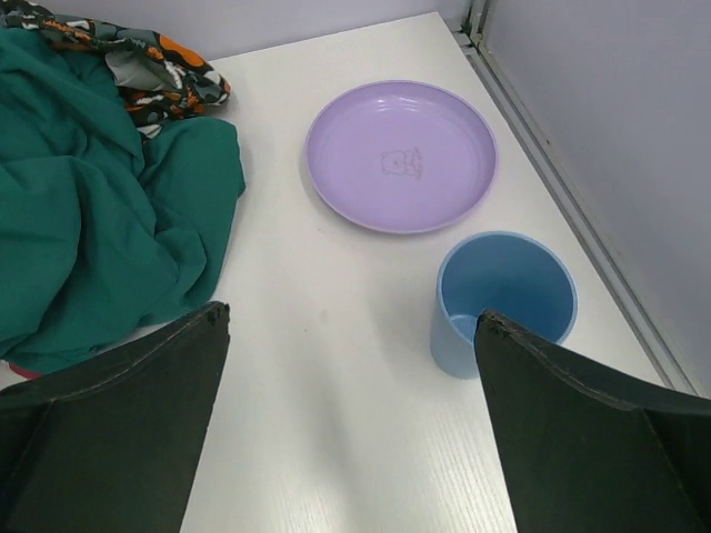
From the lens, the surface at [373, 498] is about 13.1 in away.
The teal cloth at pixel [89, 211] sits 12.8 in from the camera.
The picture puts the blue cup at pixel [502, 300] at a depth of 13.8 in.
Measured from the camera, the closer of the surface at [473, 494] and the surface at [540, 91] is the surface at [473, 494].
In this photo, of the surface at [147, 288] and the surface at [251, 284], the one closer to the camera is the surface at [147, 288].
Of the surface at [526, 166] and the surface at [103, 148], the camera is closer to the surface at [103, 148].
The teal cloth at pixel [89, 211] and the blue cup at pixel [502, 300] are 12.9 in apart.
